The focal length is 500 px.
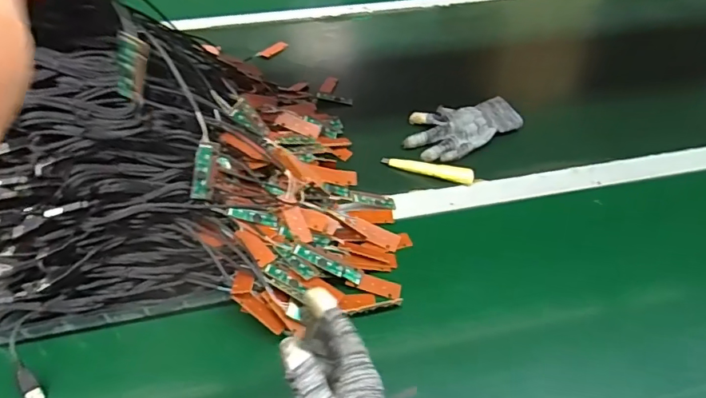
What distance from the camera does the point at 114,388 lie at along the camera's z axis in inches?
24.02

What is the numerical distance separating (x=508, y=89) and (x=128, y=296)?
1630mm

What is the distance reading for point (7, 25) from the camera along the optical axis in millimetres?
222

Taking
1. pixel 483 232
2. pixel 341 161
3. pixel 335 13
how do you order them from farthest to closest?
pixel 335 13
pixel 341 161
pixel 483 232

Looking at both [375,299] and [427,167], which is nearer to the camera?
[375,299]

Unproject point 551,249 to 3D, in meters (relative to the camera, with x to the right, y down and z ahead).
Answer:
(0.249, 0.064, 0.633)

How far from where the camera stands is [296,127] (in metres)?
0.695

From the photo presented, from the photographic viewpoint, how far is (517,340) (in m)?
0.595

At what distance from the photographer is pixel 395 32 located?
105.8cm

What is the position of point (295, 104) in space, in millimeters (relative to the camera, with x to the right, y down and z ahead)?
(-84, -140, 745)

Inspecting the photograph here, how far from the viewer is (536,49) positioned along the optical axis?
5.633ft

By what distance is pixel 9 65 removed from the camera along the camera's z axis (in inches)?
8.90

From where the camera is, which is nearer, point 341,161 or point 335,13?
point 341,161

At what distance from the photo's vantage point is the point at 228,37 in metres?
0.984

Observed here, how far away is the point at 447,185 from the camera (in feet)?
2.213

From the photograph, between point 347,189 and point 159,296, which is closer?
point 159,296

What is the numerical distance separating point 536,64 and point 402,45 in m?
0.862

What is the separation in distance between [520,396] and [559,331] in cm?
12.5

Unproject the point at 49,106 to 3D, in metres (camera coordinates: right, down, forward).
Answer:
(-0.287, -0.087, 0.478)

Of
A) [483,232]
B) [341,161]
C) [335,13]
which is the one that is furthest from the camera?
[335,13]

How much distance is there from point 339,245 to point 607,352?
1.037 ft

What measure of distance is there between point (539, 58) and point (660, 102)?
0.402m

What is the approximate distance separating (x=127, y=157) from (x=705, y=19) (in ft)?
4.905
